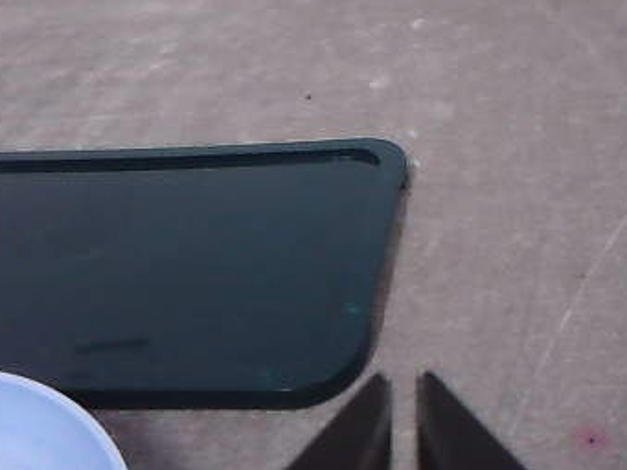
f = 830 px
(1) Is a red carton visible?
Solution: No.
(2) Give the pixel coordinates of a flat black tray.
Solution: (111, 276)
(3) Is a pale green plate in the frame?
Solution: No.
